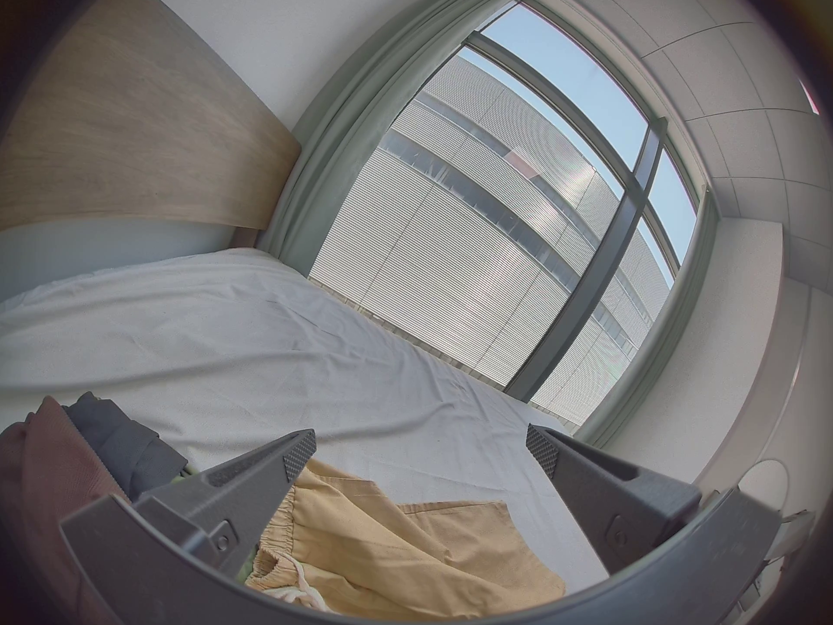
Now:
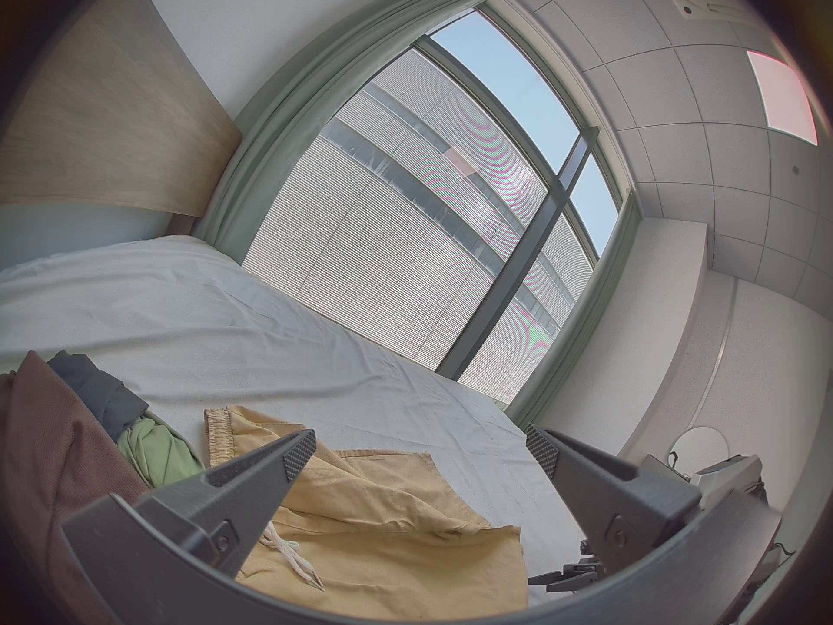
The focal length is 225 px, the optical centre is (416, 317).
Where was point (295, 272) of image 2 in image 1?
[361, 284]
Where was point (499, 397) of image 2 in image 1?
[569, 417]
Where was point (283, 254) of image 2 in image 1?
[348, 266]
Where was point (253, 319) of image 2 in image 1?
[317, 339]
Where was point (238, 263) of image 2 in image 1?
[304, 276]
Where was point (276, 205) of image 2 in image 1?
[340, 216]
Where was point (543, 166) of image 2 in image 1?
[617, 164]
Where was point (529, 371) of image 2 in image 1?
[604, 392]
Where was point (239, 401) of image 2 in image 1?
hidden
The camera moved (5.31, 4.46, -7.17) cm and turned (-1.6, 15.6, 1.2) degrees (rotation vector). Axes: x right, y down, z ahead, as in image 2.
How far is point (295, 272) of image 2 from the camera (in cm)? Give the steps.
Same point in image 1: (361, 284)
Lens distortion: too large to triangulate
Depth by eye ≈ 101.4 cm
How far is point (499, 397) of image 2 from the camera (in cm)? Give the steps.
Same point in image 1: (569, 417)
Lens distortion: too large to triangulate
Depth by eye ≈ 173.5 cm
